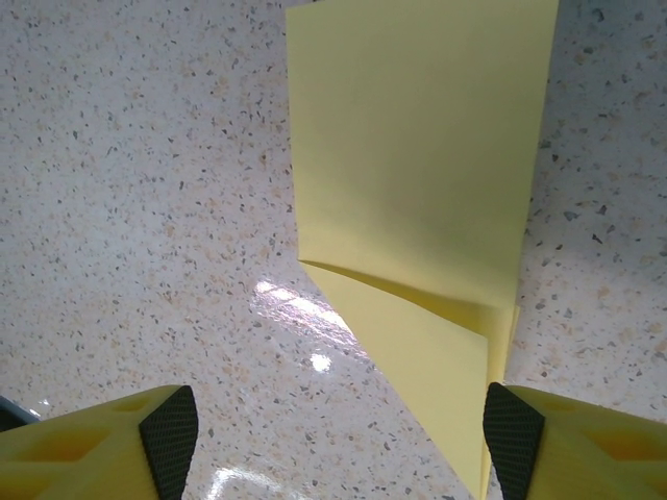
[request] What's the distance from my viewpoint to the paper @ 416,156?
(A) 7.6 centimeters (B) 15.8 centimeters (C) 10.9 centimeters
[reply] (B)
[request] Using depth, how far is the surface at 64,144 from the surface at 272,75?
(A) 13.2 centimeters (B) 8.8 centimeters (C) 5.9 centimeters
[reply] (A)
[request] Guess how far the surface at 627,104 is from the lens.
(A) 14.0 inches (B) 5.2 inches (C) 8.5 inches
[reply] (B)
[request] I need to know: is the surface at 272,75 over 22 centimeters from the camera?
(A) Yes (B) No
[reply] (B)
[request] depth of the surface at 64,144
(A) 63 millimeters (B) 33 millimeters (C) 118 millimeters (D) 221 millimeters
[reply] (D)
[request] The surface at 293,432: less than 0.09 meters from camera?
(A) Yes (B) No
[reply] (B)
